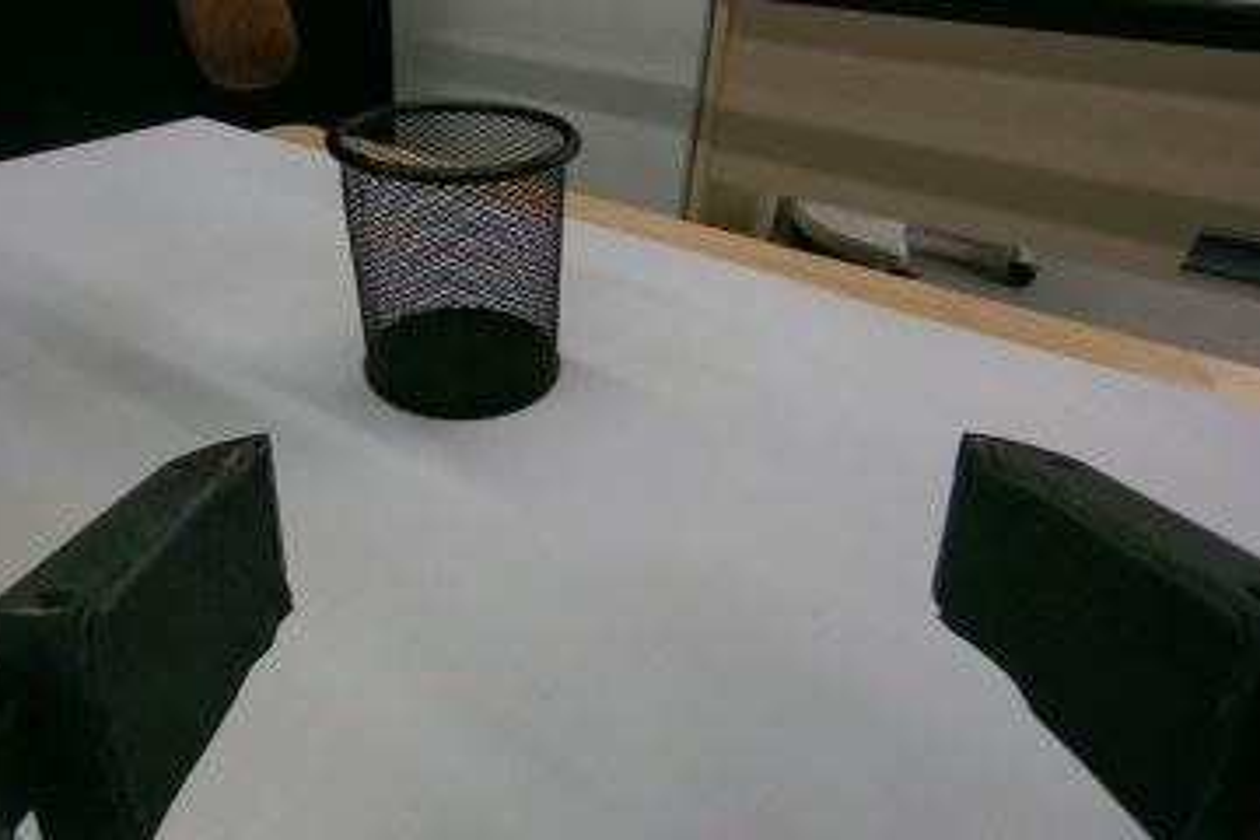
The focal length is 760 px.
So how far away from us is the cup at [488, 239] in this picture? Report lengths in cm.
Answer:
25.8 cm, roughly.
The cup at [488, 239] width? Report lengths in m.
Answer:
It's about 0.074 m across.
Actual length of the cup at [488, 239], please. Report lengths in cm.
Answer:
Estimated 12.8 cm.
